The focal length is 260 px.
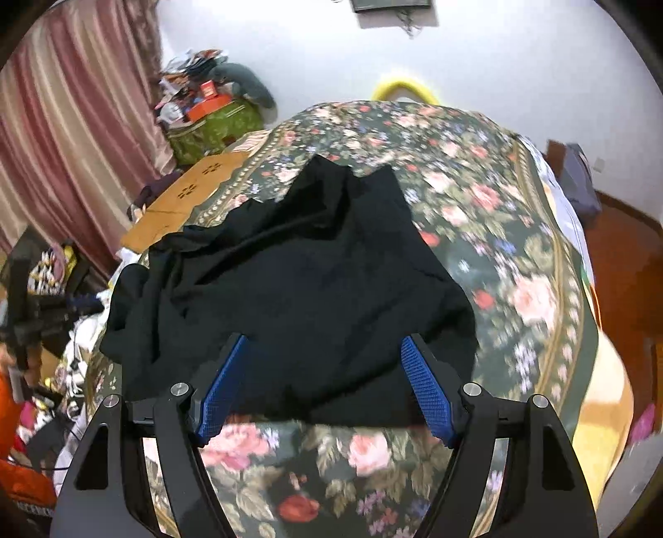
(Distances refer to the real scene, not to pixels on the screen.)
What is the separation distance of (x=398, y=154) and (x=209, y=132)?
1367 millimetres

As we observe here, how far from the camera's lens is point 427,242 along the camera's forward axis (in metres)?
0.246

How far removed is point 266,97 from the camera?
1.368 metres

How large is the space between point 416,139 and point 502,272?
0.478 m

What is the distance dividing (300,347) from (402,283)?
103mm

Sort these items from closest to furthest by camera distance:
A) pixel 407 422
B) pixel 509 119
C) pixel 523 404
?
pixel 523 404, pixel 407 422, pixel 509 119

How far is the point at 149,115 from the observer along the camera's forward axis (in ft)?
4.186

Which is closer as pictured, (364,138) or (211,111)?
(364,138)

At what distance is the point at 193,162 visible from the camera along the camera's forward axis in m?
1.557

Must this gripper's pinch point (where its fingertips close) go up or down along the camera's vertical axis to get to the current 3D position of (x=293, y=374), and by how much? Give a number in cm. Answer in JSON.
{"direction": "down", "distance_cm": 4.1}

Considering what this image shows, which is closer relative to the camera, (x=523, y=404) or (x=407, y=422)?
(x=523, y=404)

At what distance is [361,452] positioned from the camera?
0.158 meters

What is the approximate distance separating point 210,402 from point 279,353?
137 mm

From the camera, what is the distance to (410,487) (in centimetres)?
14.0

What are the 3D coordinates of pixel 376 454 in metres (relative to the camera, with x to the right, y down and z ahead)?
(0.040, 0.137, 0.158)

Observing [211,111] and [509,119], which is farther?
[211,111]

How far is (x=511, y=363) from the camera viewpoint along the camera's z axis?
178 millimetres

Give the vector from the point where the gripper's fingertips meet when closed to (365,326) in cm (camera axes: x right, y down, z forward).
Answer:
(3.3, 0.6, 7.5)

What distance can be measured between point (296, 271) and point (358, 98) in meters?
1.441

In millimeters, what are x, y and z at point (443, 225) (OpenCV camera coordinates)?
(136, -56, 266)

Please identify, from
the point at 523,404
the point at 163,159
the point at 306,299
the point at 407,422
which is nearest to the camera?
the point at 523,404

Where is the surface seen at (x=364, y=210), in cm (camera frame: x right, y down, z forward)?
(4.4, -7.0, 26.8)

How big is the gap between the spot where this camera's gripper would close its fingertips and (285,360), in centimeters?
8.2

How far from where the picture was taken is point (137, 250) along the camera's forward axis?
0.619m

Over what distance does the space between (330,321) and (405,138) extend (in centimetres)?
56.0

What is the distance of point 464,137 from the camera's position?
476mm

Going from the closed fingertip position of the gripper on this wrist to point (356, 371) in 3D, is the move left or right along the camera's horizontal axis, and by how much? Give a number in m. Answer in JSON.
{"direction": "right", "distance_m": 0.023}
